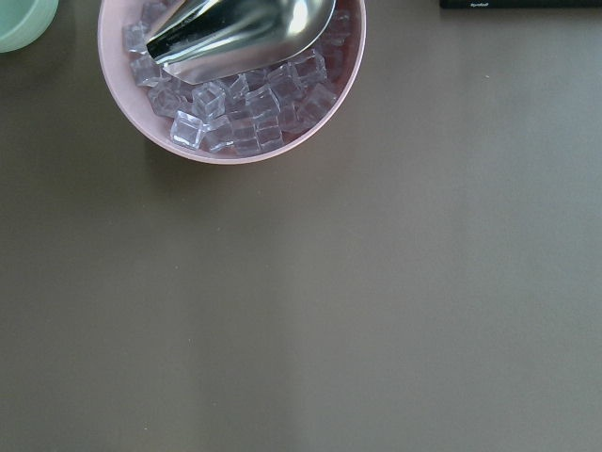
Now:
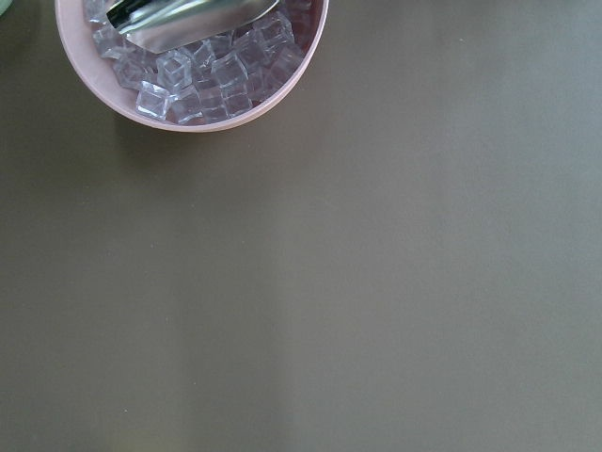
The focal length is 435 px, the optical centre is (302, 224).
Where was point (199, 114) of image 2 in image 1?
[231, 143]
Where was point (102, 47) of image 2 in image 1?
[140, 76]
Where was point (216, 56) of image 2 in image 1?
[250, 88]
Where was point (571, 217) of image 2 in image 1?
[591, 254]
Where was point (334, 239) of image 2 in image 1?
[356, 267]
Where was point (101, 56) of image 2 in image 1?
[137, 84]
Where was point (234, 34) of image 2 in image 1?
[269, 68]
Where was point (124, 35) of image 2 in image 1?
[161, 65]
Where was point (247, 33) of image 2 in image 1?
[281, 67]
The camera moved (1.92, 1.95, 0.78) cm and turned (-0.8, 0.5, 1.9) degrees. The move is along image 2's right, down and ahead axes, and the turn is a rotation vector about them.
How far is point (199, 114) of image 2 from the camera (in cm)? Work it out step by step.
Same point in image 1: (231, 143)
Lens distortion: small
Corrected for the turn = (231, 143) rotated by (0.8, -0.5, -1.9) degrees = (224, 139)
Shift in x = 224 - 199 = 25 px
Pixels from centre = 224 - 302 = -78 px
Depth = (focal length * move right - pixels from centre * move ahead) / shift = (435 * 1.92 - (-78) * 0.78) / 25 = (835.2 - (-60.84)) / 25 = 896.04 / 25 = 35.8 cm
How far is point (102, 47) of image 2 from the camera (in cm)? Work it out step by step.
Same point in image 1: (140, 76)
Lens distortion: small
Corrected for the turn = (140, 76) rotated by (0.8, -0.5, -1.9) degrees = (130, 74)
Shift in x = 130 - 102 = 28 px
Pixels from centre = 130 - 302 = -172 px
Depth = (focal length * move right - pixels from centre * move ahead) / shift = (435 * 1.92 - (-172) * 0.78) / 28 = (835.2 - (-134.16)) / 28 = 969.36 / 28 = 34.6 cm
